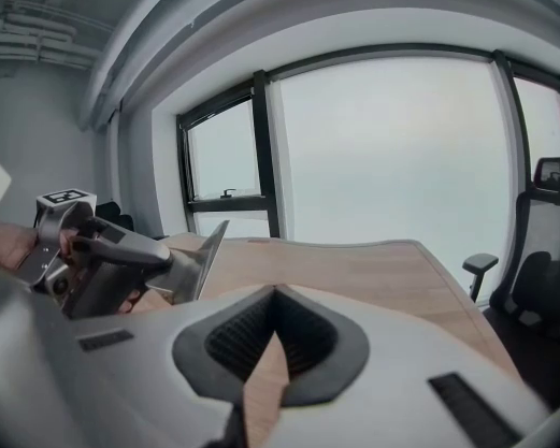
Point to the worktop.
Answer:
[377, 264]
I want to know how far the point at [128, 242] is from the camera. Measure in inches. Digits only.
Answer:
5.0
